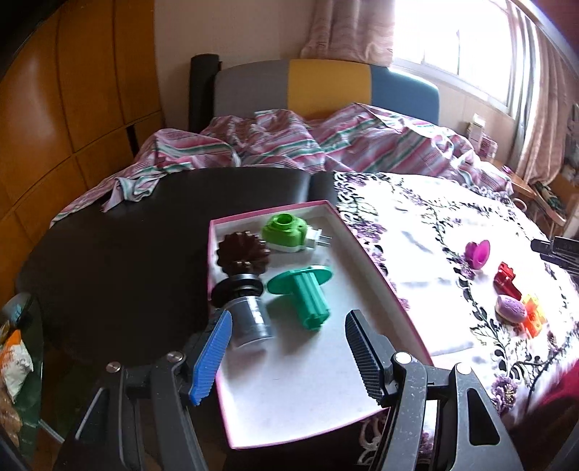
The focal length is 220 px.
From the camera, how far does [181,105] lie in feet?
3.57

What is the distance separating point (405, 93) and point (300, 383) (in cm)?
117.1

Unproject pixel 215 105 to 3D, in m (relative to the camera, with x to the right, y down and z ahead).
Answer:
(-0.359, -0.741, 0.893)

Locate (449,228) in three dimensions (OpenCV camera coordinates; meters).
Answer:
(0.333, -0.051, 0.368)

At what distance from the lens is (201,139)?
0.62 meters

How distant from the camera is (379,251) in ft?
1.02

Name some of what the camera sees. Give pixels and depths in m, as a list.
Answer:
- striped duvet (290,145): 0.658 m
- teal spool (304,290): 0.222 m
- black disc (237,290): 0.209 m

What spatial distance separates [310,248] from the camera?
31.5 cm

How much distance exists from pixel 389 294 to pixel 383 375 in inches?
6.94

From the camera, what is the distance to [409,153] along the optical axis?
1.921ft

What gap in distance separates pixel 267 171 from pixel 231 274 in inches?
15.02

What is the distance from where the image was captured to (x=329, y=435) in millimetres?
150

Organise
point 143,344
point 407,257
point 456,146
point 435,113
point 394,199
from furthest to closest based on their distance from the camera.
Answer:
point 435,113 → point 456,146 → point 394,199 → point 407,257 → point 143,344

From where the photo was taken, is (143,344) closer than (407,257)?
Yes

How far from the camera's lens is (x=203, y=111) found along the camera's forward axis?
95.4cm

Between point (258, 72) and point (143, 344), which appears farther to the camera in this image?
point (258, 72)

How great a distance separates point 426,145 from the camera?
0.54 metres

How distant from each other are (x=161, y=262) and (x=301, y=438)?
308 millimetres
